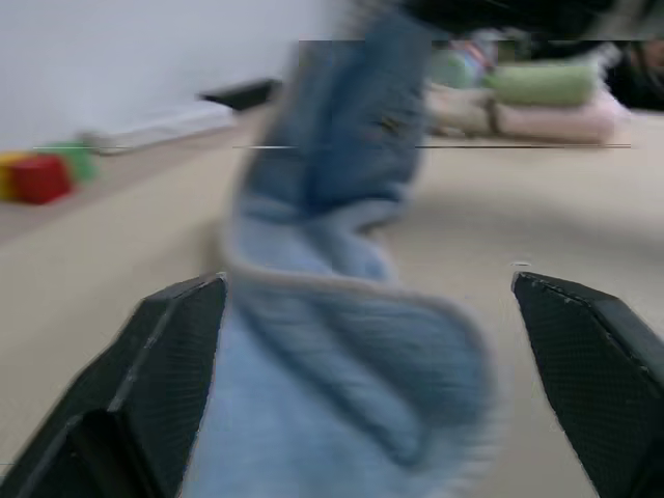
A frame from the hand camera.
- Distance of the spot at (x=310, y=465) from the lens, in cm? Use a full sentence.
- In this image, the depth of the spot at (x=310, y=465) is roughly 15cm.
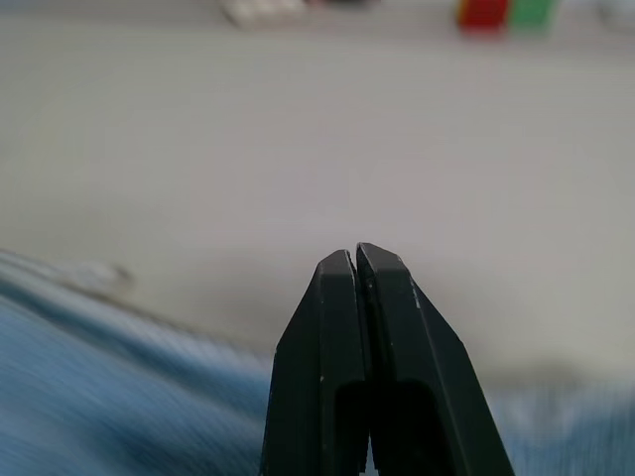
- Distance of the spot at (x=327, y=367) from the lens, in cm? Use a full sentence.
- In this image, the depth of the spot at (x=327, y=367) is roughly 6cm.
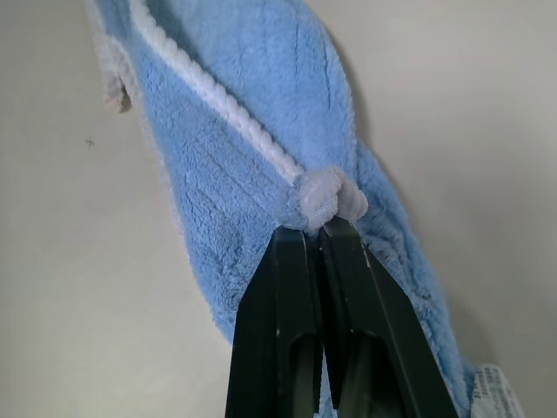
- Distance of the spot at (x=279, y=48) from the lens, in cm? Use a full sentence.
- In this image, the depth of the spot at (x=279, y=48) is roughly 12cm.
